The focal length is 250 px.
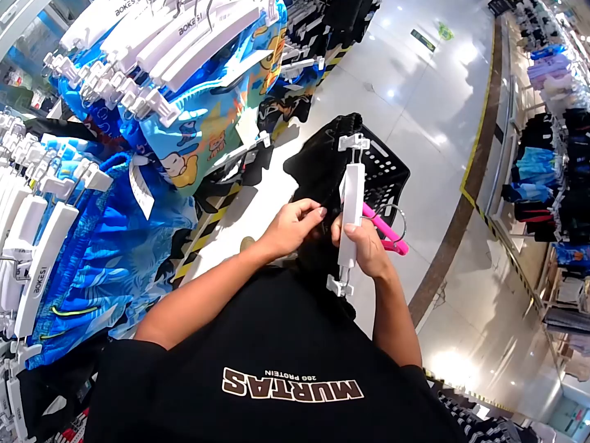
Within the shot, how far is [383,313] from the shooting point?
395 mm

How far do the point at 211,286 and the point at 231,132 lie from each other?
0.272m

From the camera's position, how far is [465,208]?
1.984 meters

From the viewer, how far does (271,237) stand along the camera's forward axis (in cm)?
38.3

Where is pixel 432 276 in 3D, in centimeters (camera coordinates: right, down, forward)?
(114.5, 42.8, 181.8)

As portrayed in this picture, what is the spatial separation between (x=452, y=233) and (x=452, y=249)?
0.142 meters

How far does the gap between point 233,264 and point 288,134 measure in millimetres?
1399

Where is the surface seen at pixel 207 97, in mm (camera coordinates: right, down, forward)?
(-112, -165, 288)

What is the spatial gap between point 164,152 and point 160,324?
0.814 feet

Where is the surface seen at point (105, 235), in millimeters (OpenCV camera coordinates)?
(-262, 14, 276)

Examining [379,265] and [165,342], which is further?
[379,265]

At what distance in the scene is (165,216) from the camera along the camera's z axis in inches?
16.98

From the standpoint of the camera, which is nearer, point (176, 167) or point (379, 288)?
point (176, 167)

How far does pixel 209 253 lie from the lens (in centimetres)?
147.9

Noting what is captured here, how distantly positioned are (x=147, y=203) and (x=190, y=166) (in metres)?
0.101

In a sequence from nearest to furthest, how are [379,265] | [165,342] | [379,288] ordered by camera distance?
1. [165,342]
2. [379,265]
3. [379,288]

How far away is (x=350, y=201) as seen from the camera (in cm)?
36.5

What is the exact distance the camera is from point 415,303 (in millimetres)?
1786

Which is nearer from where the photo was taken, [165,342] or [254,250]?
[165,342]

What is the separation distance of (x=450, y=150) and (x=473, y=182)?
1.354 feet

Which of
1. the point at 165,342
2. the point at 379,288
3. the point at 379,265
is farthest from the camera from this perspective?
the point at 379,288

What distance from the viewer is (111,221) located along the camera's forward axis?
273 millimetres

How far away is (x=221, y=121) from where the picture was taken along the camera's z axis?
14.27 inches
